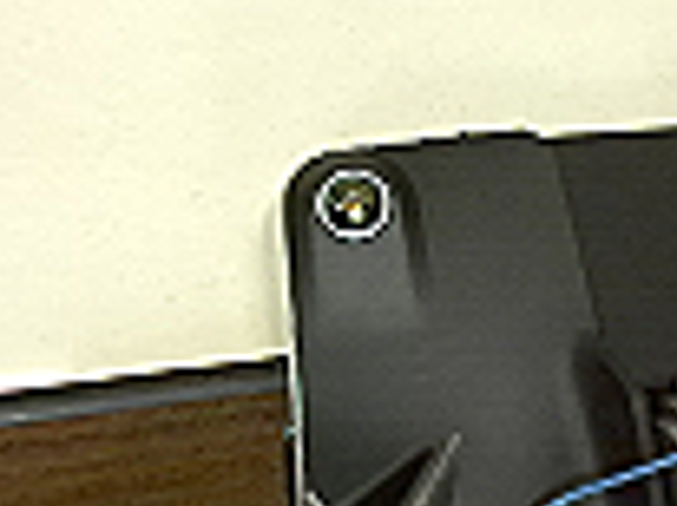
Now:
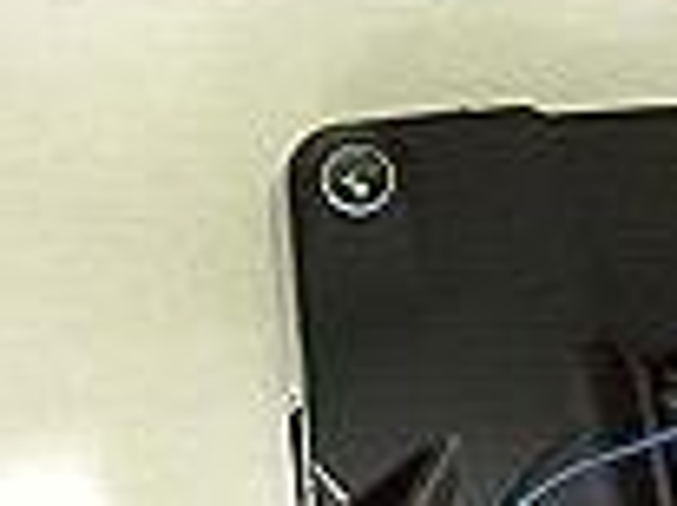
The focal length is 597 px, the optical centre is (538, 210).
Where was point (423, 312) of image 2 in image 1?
[419, 337]
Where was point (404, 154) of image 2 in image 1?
[401, 180]
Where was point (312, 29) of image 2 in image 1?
[311, 50]
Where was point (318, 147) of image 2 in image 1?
[315, 173]
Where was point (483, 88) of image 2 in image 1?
[481, 108]
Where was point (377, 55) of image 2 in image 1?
[376, 75]
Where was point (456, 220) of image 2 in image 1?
[452, 243]
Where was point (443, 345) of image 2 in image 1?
[438, 370]
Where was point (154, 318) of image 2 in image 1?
[150, 339]
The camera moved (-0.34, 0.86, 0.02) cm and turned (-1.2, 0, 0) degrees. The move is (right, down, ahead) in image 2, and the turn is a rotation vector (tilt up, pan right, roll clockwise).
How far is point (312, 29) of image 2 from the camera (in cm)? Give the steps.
Match in image 1: (311, 50)
Lens distortion: small
With the camera's turn undone = (311, 50) rotated by (1.2, 0, 0) degrees = (310, 37)
Disparity in y = 37 - 29 = 8 px, too small to triangulate
Estimated depth ≈ 76.7 cm
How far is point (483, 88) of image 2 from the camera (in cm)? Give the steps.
Match in image 1: (481, 108)
Lens distortion: small
With the camera's turn undone = (481, 108) rotated by (1.2, 0, 0) degrees = (481, 95)
Disparity in y = 95 - 88 = 7 px, too small to triangulate
Estimated depth ≈ 81.9 cm
